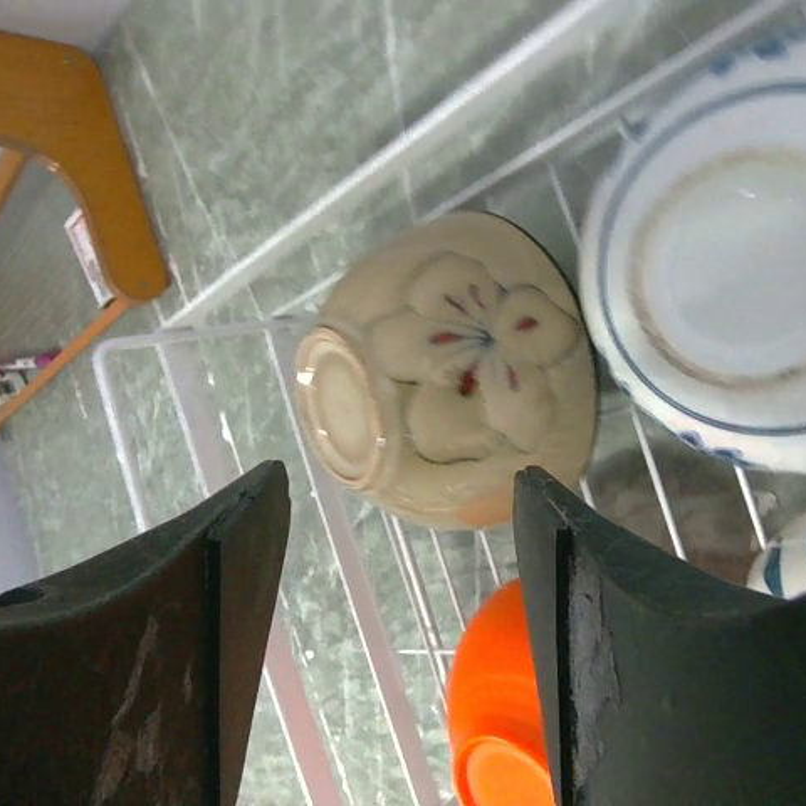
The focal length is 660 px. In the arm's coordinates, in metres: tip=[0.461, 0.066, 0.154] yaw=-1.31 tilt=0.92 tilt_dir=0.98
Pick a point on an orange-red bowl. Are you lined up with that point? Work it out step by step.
Orange-red bowl: at (506, 724)
Where the gripper would land if it went straight down: (533, 426)
Offset right in the picture ≈ -0.003 m
Offset up in the picture ≈ -0.101 m
Picture right, in the arm's axes = (cos(yaw), sin(yaw)) = (cos(-1.31), sin(-1.31)) = (0.258, -0.966)
Picture up, in the arm's axes = (-sin(yaw), cos(yaw)) = (0.966, 0.258)
Move = offset right × picture right + offset up × picture up = -0.003 × (0.258, -0.966) + (-0.101) × (0.966, 0.258) = (-0.098, -0.023) m
New position = tip + move = (0.461, 0.066) + (-0.098, -0.023) = (0.363, 0.043) m
Distance to move = √((-0.098)² + (-0.023)²) = 0.101 m
Lined up (within 0.02 m)? 0.101 ≥ 0.02, so no
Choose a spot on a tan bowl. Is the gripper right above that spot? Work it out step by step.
Tan bowl: at (447, 371)
Where the gripper would land if it went straight down: (533, 426)
Offset right in the picture ≈ -0.019 m
Offset up in the picture ≈ 0.015 m
Picture right, in the arm's axes = (cos(yaw), sin(yaw)) = (cos(-1.31), sin(-1.31)) = (0.258, -0.966)
Picture up, in the arm's axes = (-sin(yaw), cos(yaw)) = (0.966, 0.258)
Move = offset right × picture right + offset up × picture up = -0.019 × (0.258, -0.966) + 0.015 × (0.966, 0.258) = (0.010, 0.022) m
New position = tip + move = (0.461, 0.066) + (0.010, 0.022) = (0.471, 0.088) m
Distance to move = √(0.010² + 0.022²) = 0.024 m
Lined up (within 0.02 m)? 0.024 ≥ 0.02, so no
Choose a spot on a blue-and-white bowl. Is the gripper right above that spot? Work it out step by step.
Blue-and-white bowl: at (766, 321)
Where the gripper would land if it went straight down: (533, 426)
Offset right in the picture ≈ 0.059 m
Offset up in the picture ≈ 0.035 m
Picture right, in the arm's axes = (cos(yaw), sin(yaw)) = (cos(-1.31), sin(-1.31)) = (0.258, -0.966)
Picture up, in the arm's axes = (-sin(yaw), cos(yaw)) = (0.966, 0.258)
Move = offset right × picture right + offset up × picture up = 0.059 × (0.258, -0.966) + 0.035 × (0.966, 0.258) = (0.049, -0.048) m
New position = tip + move = (0.461, 0.066) + (0.049, -0.048) = (0.510, 0.018) m
Distance to move = √(0.049² + (-0.048)²) = 0.069 m
Lined up (within 0.02 m)? 0.069 ≥ 0.02, so no
